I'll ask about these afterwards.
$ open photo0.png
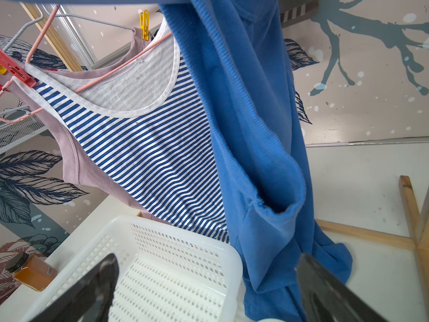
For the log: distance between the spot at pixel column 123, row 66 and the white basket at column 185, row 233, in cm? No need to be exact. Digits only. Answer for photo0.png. 30
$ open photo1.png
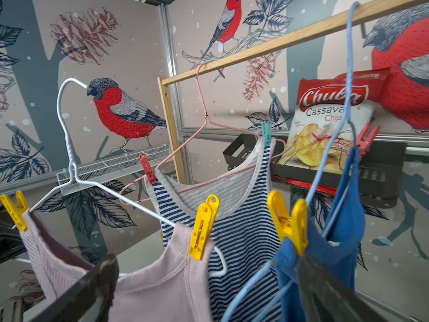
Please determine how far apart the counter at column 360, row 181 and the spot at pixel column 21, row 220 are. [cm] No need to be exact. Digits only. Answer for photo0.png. 98
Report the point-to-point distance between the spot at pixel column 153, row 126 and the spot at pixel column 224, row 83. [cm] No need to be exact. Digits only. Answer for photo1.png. 38
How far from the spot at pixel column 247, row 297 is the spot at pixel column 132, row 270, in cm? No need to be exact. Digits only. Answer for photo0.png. 28
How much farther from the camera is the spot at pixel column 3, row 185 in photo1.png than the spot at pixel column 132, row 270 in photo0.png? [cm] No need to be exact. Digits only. 9
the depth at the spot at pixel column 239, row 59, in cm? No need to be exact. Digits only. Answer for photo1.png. 30
